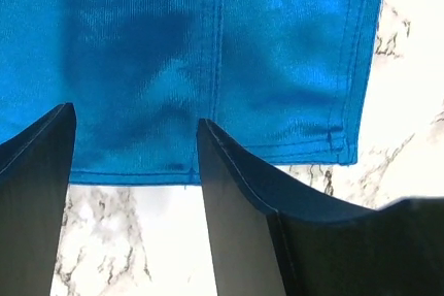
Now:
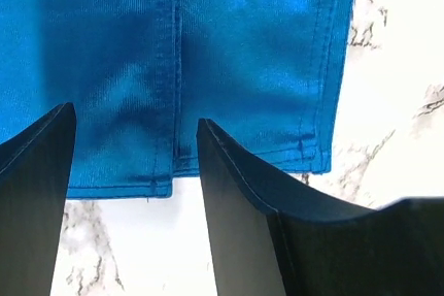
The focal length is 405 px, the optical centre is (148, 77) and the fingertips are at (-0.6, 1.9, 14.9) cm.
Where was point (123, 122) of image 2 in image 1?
[166, 113]
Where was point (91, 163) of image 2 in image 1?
[133, 151]
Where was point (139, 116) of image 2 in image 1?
[181, 107]
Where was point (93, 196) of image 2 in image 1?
[134, 183]
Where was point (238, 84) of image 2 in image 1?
[273, 78]
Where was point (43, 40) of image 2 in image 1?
[96, 36]
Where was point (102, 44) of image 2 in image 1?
[149, 40]
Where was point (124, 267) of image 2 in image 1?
[152, 258]
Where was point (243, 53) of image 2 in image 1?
[278, 49]
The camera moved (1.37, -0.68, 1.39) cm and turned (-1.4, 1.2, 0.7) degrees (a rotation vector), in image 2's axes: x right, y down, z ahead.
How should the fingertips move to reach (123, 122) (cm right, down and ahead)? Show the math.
In image 1: (166, 113)
Lens distortion: small
With the camera's turn undone = (166, 113) rotated by (1.4, -1.2, -0.7) degrees = (158, 103)
Disparity in x = 158 - 123 = 35 px
Pixels from centre = 158 - 148 = 10 px
Depth = (focal length · move right - pixels from centre · move ahead) / disparity = (405 · 1.37 - 10 · 1.39) / 35 = (554.85 - 13.9) / 35 = 540.95 / 35 = 15.5 cm
Right of the camera = (x - centre x) · depth / focal length = (123 - 148) · 15.5 / 405 = -1.0 cm
Down from the camera = (y - centre y) · depth / focal length = (122 - 77) · 15.5 / 405 = 1.7 cm
From the fingertips = (right, down, depth) - fingertips = (-1.0, 1.7, 15.5) - (-0.6, 1.9, 14.9) = (-0.4, -0.2, 0.6) cm
Between the fingers? yes
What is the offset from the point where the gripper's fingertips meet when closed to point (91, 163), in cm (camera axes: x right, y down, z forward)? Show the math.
In image 1: (133, 151)
Lens distortion: small
With the camera's turn undone = (133, 151) rotated by (1.4, -1.2, -0.7) degrees = (125, 141)
Disparity in x = 125 - 91 = 34 px
Pixels from centre = 125 - 148 = -23 px
Depth = (focal length · move right - pixels from centre · move ahead) / disparity = (405 · 1.37 - (-23) · 1.39) / 34 = (554.85 - (-31.97)) / 34 = 586.82 / 34 = 17.3 cm
Right of the camera = (x - centre x) · depth / focal length = (91 - 148) · 17.3 / 405 = -2.4 cm
Down from the camera = (y - centre y) · depth / focal length = (163 - 77) · 17.3 / 405 = 3.7 cm
From the fingertips = (right, down, depth) - fingertips = (-2.4, 3.7, 17.3) - (-0.6, 1.9, 14.9) = (-1.8, 1.8, 2.4) cm
Between the fingers? no
